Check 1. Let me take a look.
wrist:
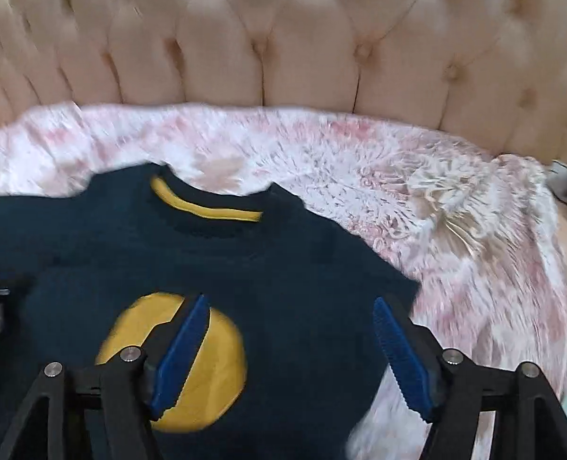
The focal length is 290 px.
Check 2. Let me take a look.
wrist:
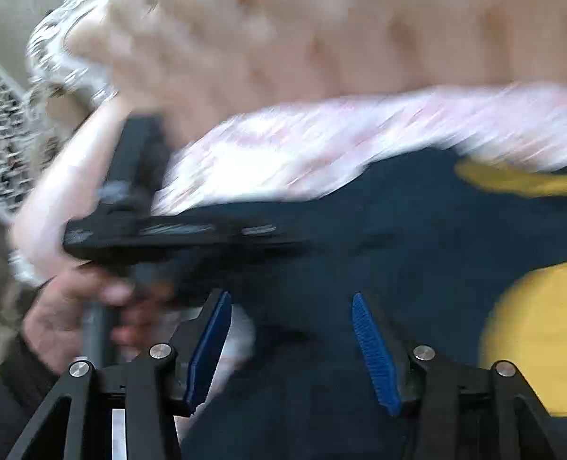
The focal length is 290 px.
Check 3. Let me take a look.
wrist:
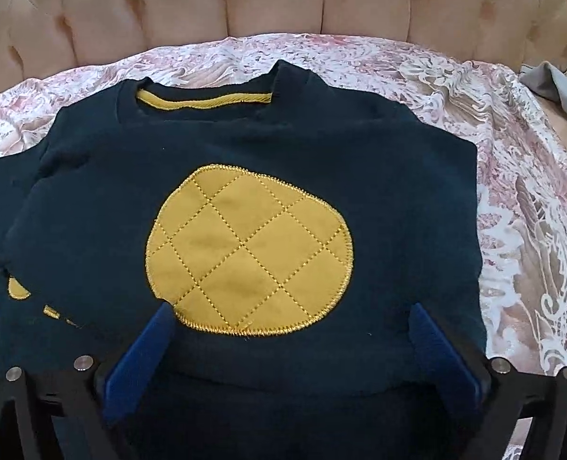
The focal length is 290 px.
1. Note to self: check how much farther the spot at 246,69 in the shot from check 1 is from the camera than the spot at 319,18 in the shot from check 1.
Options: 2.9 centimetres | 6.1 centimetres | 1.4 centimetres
6.1 centimetres
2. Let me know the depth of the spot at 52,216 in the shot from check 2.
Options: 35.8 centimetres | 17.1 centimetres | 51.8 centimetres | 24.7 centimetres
51.8 centimetres
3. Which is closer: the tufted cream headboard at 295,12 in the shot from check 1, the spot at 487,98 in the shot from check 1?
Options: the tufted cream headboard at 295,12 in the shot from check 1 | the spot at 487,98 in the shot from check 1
the tufted cream headboard at 295,12 in the shot from check 1
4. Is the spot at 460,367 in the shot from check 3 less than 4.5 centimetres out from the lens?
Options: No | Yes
No
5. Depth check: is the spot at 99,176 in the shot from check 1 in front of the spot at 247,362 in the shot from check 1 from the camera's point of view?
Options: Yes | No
No
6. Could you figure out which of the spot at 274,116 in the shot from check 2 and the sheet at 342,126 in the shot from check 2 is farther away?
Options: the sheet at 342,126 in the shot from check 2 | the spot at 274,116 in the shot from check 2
the spot at 274,116 in the shot from check 2
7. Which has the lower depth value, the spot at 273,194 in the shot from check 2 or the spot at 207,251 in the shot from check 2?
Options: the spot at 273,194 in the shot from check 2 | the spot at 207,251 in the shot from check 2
the spot at 207,251 in the shot from check 2
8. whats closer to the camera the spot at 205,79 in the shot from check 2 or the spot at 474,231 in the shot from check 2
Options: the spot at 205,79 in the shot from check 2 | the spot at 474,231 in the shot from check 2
the spot at 474,231 in the shot from check 2
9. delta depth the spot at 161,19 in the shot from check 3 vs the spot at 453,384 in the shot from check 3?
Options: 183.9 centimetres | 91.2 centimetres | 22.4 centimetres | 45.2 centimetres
22.4 centimetres
